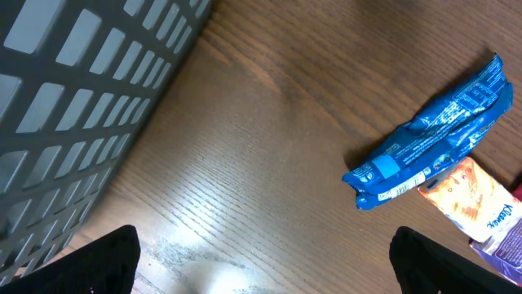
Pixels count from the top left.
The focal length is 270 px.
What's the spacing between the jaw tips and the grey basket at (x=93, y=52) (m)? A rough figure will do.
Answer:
0.12
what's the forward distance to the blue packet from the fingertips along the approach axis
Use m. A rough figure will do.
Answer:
0.16
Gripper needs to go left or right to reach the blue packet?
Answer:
right
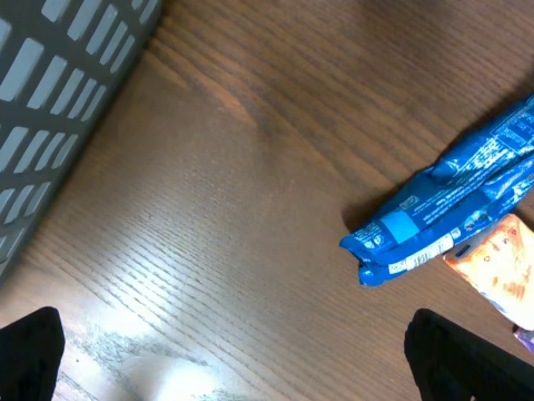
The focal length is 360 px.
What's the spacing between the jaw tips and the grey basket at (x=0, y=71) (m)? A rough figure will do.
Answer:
0.12
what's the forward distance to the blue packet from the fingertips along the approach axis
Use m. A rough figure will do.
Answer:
0.16
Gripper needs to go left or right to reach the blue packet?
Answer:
right
